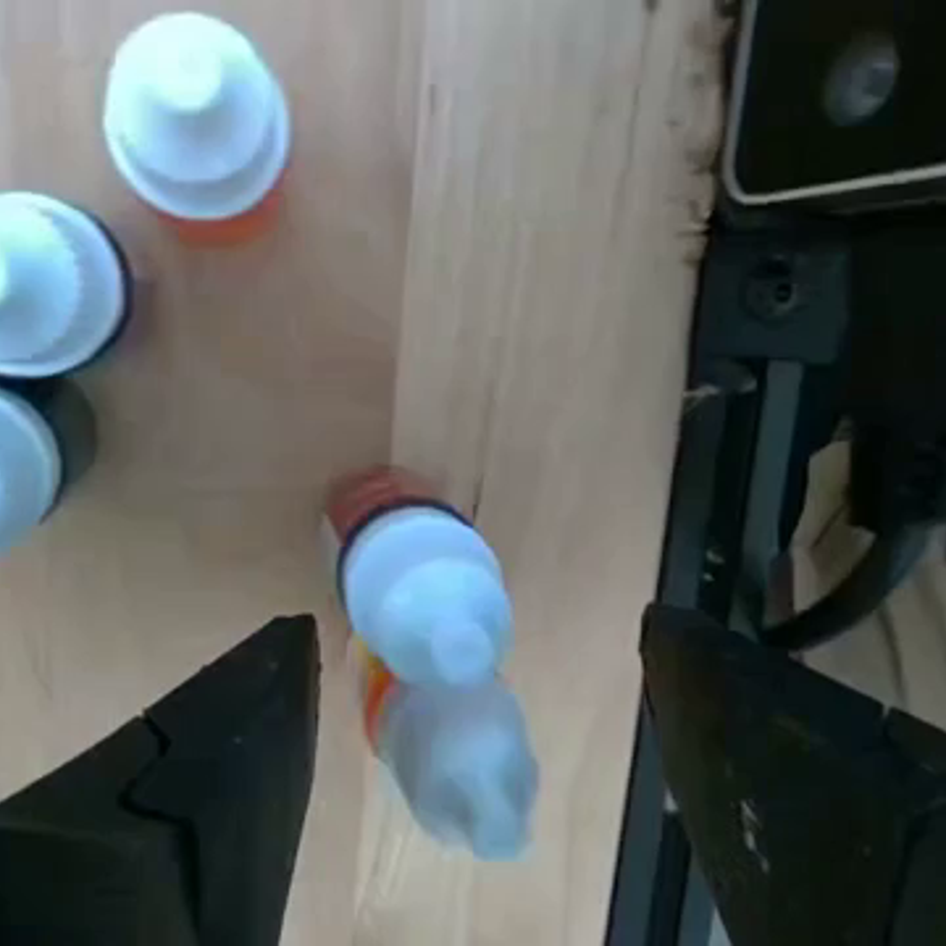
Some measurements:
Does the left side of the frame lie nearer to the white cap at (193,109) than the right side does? yes
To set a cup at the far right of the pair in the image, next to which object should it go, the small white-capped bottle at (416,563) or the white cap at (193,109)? the small white-capped bottle
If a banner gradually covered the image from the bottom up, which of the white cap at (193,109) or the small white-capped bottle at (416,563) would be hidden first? the small white-capped bottle
